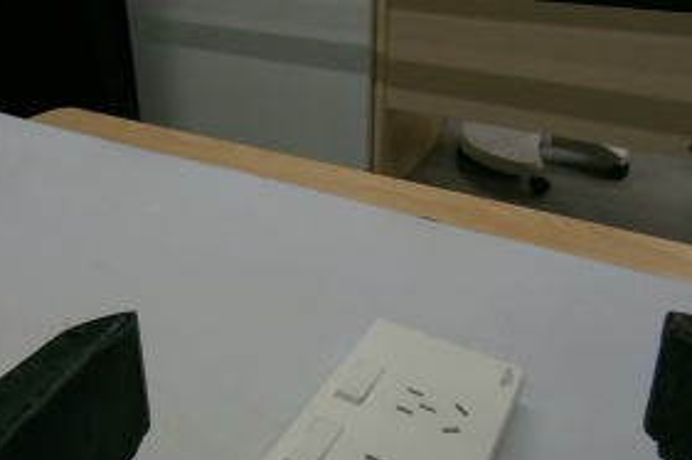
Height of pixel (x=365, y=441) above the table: 0.02 m
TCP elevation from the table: 0.14 m
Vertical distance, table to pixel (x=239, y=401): 0.00 m
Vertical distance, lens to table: 0.22 m
